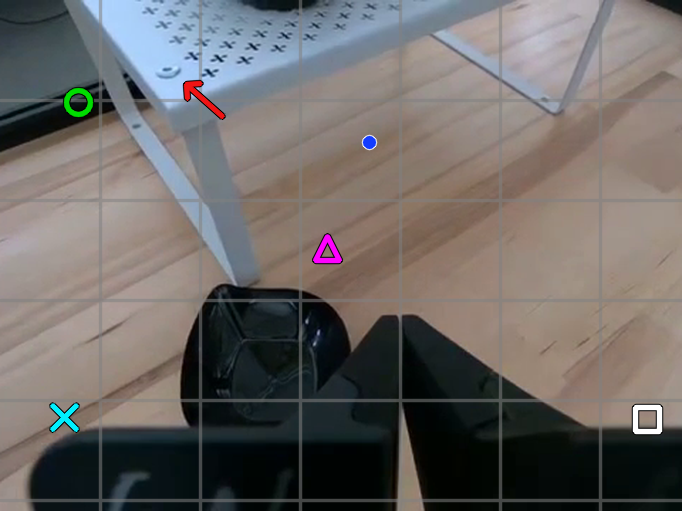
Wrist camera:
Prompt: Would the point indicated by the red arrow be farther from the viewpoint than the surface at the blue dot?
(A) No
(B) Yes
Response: A

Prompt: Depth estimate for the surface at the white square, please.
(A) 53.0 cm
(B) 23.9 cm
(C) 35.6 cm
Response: B

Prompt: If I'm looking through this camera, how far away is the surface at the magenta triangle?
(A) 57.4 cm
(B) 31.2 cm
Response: B

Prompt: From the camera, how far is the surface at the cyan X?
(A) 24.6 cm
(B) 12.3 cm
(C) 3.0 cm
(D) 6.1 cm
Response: A

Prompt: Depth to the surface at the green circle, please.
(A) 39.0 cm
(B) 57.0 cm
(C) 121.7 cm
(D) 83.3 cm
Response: A

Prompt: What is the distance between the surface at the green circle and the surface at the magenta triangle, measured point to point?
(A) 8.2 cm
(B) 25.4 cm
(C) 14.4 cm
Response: B

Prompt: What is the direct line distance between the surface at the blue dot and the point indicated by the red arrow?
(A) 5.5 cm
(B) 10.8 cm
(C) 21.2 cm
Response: C

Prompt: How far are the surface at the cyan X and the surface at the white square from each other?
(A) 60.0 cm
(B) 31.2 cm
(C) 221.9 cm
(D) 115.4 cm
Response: B

